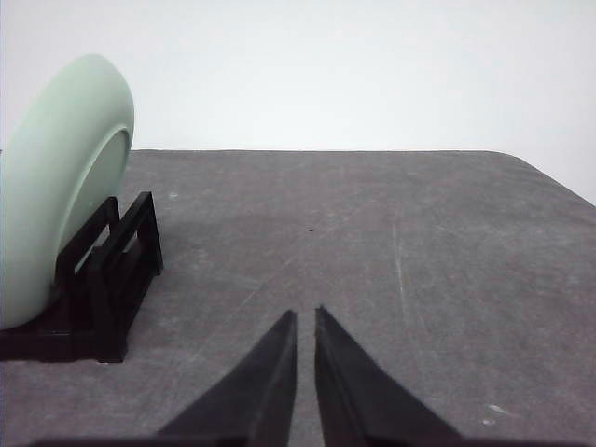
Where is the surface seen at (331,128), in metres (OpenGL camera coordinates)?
(0.057, 0.162, -0.717)

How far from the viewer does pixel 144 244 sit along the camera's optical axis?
36.5cm

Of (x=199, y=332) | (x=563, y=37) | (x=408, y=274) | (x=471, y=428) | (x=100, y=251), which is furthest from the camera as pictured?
(x=563, y=37)

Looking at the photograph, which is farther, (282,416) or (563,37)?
(563,37)

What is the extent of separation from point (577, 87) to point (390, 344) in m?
0.631

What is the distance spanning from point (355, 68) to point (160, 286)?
47.6 centimetres

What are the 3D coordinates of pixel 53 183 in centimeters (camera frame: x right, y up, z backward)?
(-12.9, 2.1, -22.7)

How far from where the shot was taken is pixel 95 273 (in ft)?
0.865

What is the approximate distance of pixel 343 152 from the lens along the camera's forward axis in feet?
2.391

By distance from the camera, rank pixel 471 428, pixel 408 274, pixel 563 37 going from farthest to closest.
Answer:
pixel 563 37 → pixel 408 274 → pixel 471 428

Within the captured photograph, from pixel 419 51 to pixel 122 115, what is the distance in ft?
1.723

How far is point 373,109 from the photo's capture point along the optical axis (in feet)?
2.313

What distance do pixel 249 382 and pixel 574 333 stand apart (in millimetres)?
335

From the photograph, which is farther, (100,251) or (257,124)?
(257,124)

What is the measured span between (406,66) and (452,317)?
47.0 cm

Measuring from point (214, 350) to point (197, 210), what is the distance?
241 millimetres

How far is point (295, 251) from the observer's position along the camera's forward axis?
0.431 metres

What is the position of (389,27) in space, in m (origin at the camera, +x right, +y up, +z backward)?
(0.140, 0.301, -0.648)

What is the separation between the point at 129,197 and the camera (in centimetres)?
54.4

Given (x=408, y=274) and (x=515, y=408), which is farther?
(x=408, y=274)

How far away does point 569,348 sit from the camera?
313 mm

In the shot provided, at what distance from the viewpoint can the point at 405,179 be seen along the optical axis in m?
0.618

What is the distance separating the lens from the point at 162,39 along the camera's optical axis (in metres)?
0.647
